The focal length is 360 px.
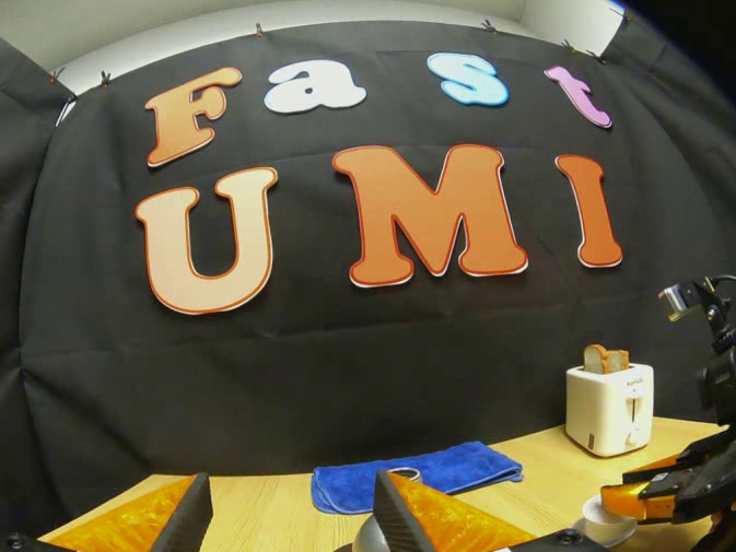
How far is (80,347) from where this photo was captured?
596 mm

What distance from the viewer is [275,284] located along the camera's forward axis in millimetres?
683

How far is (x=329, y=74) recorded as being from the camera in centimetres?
85.9

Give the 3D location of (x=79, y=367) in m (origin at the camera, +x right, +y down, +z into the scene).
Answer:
(-0.658, 0.221, 0.577)

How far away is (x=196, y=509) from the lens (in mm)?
93

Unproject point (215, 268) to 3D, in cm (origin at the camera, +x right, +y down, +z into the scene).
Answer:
(-31.7, -2.5, 68.9)

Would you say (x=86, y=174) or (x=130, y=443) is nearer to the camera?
(x=130, y=443)

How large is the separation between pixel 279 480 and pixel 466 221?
77.0 cm

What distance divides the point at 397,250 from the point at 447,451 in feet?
1.66

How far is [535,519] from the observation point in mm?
366

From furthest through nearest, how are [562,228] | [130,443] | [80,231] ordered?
[562,228] > [80,231] > [130,443]

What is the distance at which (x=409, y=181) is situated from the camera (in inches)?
30.68

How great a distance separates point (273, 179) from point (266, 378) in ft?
1.60

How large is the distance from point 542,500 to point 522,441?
31.7cm

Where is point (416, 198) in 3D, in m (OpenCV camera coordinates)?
(0.113, -0.199, 0.773)

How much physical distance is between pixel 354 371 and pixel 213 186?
0.57 metres

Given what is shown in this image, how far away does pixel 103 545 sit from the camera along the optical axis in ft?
0.16

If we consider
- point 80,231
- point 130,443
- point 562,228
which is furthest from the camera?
point 562,228

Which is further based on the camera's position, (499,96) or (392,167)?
(499,96)

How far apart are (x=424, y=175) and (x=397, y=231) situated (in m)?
0.18

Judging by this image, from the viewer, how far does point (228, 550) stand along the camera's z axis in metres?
0.32

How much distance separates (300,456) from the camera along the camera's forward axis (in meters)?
0.63

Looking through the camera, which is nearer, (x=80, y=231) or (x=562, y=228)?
(x=80, y=231)
